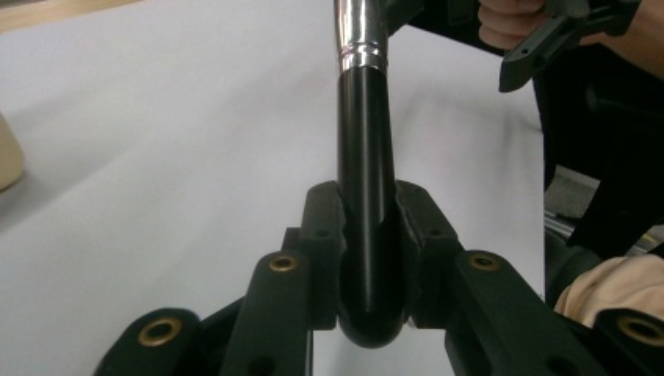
The real-world distance between the spot at [147, 263] and the spot at [387, 245] is approximately 6 inches.
The real-world distance between the spot at [209, 248] and the spot at [313, 86] is approximately 8 inches.
The real-world distance between the spot at [238, 39] and the spot at [256, 177] is approximately 9 inches.
The distance between the camera and the spot at [387, 245] comes out to 3 inches.
The spot at [256, 177] appears at a camera distance of 10 inches.
Between the spot at [313, 86] and the spot at [209, 248], the one more in the foreground is the spot at [209, 248].
Between the spot at [238, 39] and the spot at [147, 263], the lens is nearest to the spot at [147, 263].
Relative to the camera, the spot at [28, 240] sits at a depth of 7 inches.
